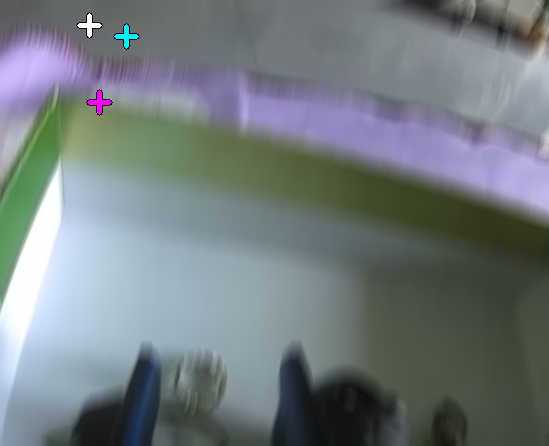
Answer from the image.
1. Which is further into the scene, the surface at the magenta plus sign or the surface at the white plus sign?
The surface at the white plus sign
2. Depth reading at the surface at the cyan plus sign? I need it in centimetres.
107.4 centimeters
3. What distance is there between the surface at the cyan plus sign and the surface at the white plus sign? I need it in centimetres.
10.6 centimeters
